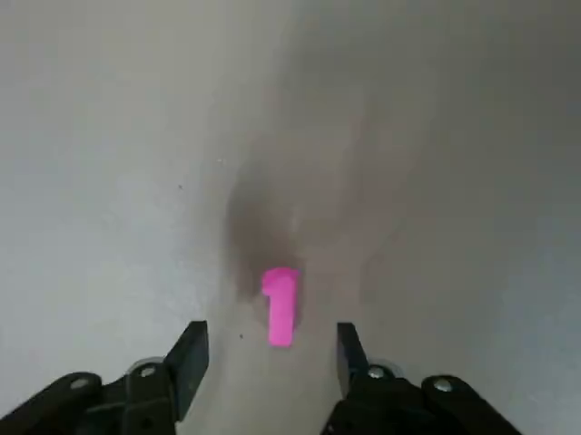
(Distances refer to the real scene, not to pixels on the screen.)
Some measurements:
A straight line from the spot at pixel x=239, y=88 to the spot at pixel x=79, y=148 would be 9 centimetres long.
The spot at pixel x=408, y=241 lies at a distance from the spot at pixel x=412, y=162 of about 4 centimetres.
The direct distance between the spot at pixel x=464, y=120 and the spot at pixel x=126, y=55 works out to 16 centimetres.
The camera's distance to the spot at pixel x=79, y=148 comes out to 17 centimetres.
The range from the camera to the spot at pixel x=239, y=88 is 16 centimetres.
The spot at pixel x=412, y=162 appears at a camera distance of 16 centimetres.
